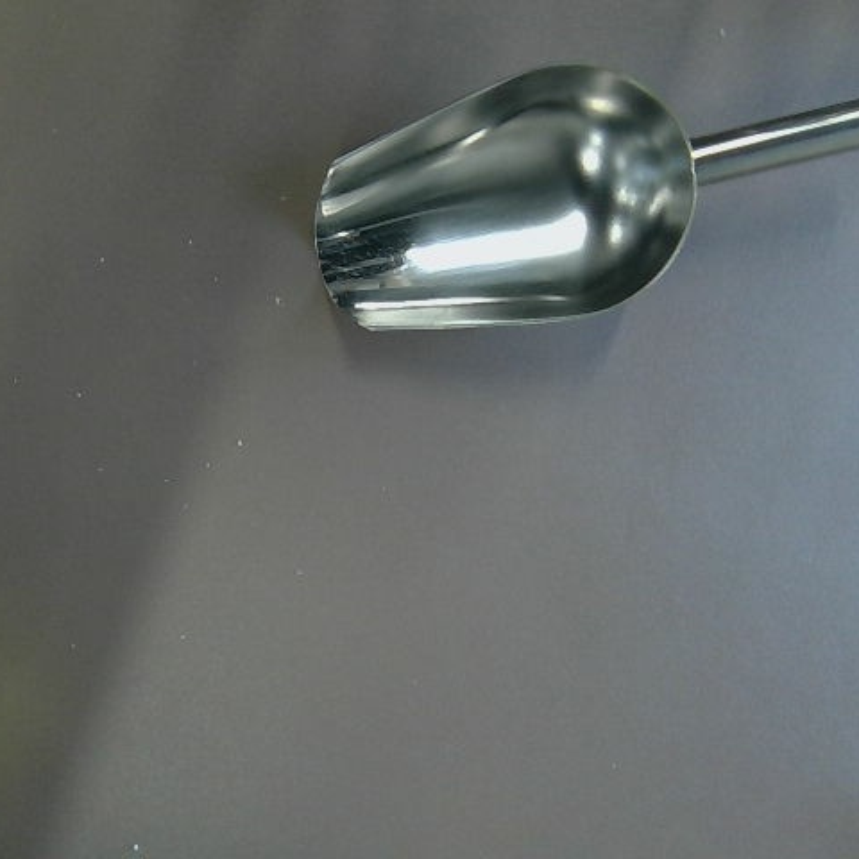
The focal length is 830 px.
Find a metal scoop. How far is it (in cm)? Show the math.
Location: (535, 201)
Edge pixels: (576, 66), (660, 274)
Span in pixels = √((660 − 576)² + (274 − 66)²) = 224 px
Physical span ≈ 8.6 cm
Distance from the camera = focal length × physical span ÷ span in pixels = 830 × 8.6 ÷ 224 = 31.9 cm
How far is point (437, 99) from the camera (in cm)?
35.5
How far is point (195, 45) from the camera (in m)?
0.35
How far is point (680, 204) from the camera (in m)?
0.32
